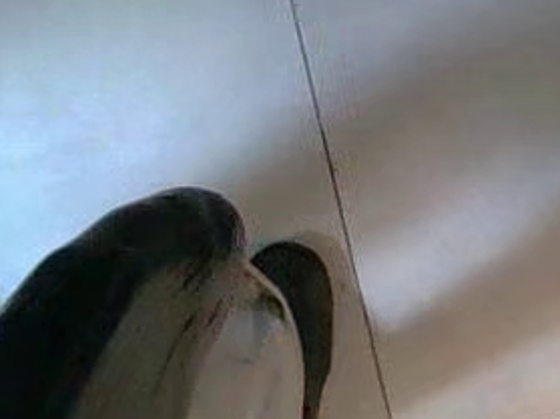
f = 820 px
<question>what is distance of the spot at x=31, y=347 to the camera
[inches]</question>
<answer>2.8 inches.</answer>
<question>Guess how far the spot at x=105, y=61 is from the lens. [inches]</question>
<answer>24.3 inches.</answer>
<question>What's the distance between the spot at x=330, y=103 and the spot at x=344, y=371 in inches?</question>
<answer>8.3 inches.</answer>
